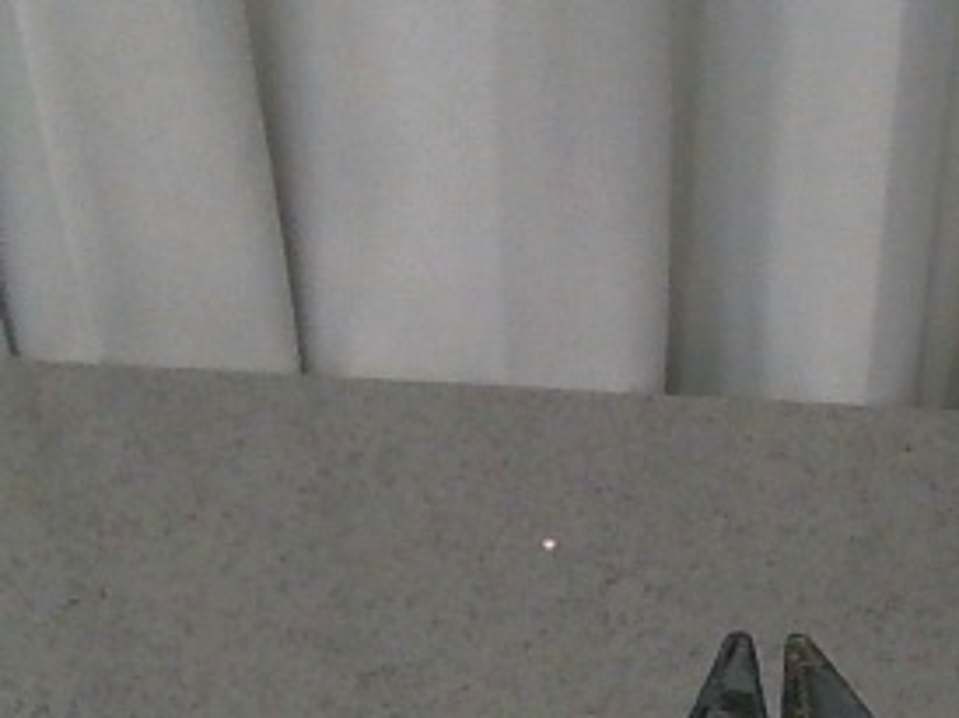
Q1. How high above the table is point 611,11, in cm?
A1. Relative to the table, the height of point 611,11 is 17.6 centimetres.

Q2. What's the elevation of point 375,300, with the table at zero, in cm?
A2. Relative to the table, the height of point 375,300 is 3.3 centimetres.

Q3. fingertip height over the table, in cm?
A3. To bring its tips level with the table, the hand must descend 28.7 centimetres.

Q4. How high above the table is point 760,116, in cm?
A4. Relative to the table, the height of point 760,116 is 12.5 centimetres.

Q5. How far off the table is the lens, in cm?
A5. The camera is 35.9 centimetres above the table.

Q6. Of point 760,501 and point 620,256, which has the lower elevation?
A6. Of point 760,501 and point 620,256, point 760,501 is lower.

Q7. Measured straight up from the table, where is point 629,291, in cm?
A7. Relative to the table, the height of point 629,291 is 4.7 centimetres.

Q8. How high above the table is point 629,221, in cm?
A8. Relative to the table, the height of point 629,221 is 8.2 centimetres.

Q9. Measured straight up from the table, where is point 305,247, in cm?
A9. Point 305,247 is 5.8 centimetres above the table.

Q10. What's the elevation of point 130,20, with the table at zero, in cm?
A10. Measured up from the table, point 130,20 is at 17.3 centimetres.

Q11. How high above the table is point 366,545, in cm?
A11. Point 366,545 is 0.0 centimetres above the table.

